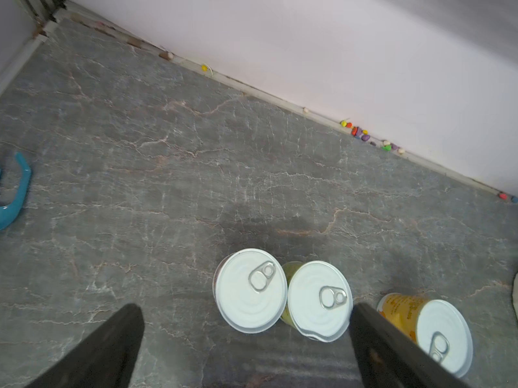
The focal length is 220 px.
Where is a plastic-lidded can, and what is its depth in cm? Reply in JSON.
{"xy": [249, 285], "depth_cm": 22.4}
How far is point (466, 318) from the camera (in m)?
0.328
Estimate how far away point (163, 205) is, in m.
0.289
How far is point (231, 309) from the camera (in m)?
0.216
